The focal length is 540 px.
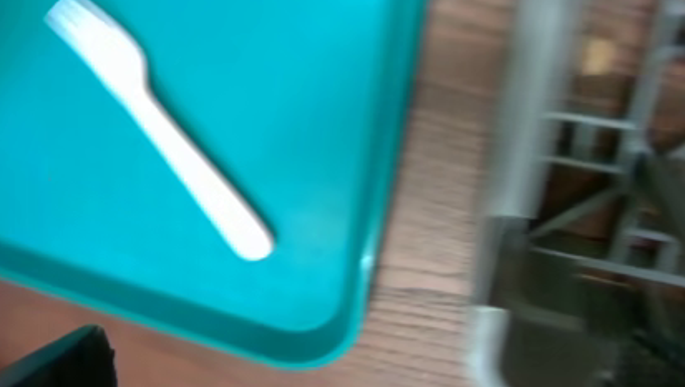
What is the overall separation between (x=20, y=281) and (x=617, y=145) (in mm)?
346

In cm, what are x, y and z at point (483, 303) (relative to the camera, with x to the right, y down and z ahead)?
(4.0, 3.1, 15.4)

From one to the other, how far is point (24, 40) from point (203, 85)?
0.11 meters

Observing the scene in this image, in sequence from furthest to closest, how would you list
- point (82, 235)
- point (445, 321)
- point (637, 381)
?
1. point (82, 235)
2. point (445, 321)
3. point (637, 381)

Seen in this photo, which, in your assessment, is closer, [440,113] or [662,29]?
[662,29]

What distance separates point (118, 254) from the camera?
0.33 metres

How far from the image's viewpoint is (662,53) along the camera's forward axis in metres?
0.19

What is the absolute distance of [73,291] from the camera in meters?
0.34

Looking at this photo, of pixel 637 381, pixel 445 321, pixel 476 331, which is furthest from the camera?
pixel 445 321

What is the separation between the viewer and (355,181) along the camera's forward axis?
0.27 meters

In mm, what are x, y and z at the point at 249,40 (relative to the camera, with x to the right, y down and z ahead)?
(-43, -71, 249)

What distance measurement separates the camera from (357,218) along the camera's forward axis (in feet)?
0.89

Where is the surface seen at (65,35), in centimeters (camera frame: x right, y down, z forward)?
(-14.3, -8.2, 27.7)

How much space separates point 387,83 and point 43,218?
0.778 ft

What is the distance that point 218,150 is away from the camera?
0.28 metres

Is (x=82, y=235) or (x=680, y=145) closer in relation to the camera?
(x=680, y=145)

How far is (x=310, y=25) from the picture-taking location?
23.8cm

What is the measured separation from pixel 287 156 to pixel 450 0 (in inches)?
4.25

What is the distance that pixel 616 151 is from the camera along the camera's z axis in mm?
211

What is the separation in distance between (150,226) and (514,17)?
227 mm

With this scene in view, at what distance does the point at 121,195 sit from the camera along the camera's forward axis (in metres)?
0.31

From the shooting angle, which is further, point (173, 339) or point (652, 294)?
point (173, 339)

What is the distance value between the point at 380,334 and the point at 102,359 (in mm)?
224
